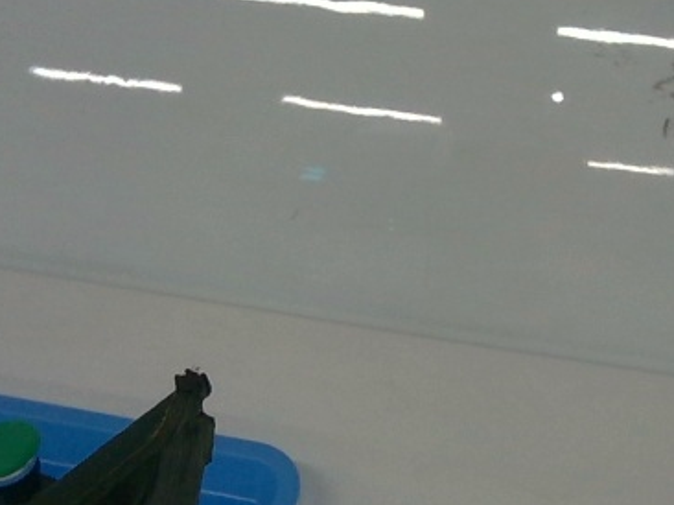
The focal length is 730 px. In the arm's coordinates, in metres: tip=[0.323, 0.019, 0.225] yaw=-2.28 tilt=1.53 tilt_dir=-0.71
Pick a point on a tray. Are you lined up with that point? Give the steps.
Tray: pixel (262, 485)
Spot straight below the gripper: below the image
Error right in the image ≈ -0.107 m
Error up in the image ≈ 0.227 m
Image right, in the arm's axes = (cos(yaw), sin(yaw)) = (cos(-2.28), sin(-2.28)) = (-0.651, -0.759)
Image up, in the arm's axes = (-sin(yaw), cos(yaw)) = (0.759, -0.651)
Move = error right × image right + error up × image up = -0.107 × (-0.651, -0.759) + 0.227 × (0.759, -0.651) = (0.242, -0.067) m
Target = tip + move = (0.323, 0.019) + (0.242, -0.067) = (0.565, -0.048) m
Length of the move = √(0.242² + (-0.067)²) = 0.251 m
Lined up (within 0.02 m)? 0.251 ≥ 0.02, so no
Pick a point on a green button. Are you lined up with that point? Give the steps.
Green button: pixel (0, 454)
Spot straight below the gripper: below the image
Error right in the image ≈ -0.234 m
Error up in the image ≈ 0.189 m
Image right, in the arm's axes = (cos(yaw), sin(yaw)) = (cos(-2.28), sin(-2.28)) = (-0.651, -0.759)
Image up, in the arm's axes = (-sin(yaw), cos(yaw)) = (0.759, -0.651)
Move = error right × image right + error up × image up = -0.234 × (-0.651, -0.759) + 0.189 × (0.759, -0.651) = (0.296, 0.055) m
Target = tip + move = (0.323, 0.019) + (0.296, 0.055) = (0.619, 0.074) m
Length of the move = √(0.296² + 0.055²) = 0.301 m
Lined up (within 0.02 m)? 0.301 ≥ 0.02, so no
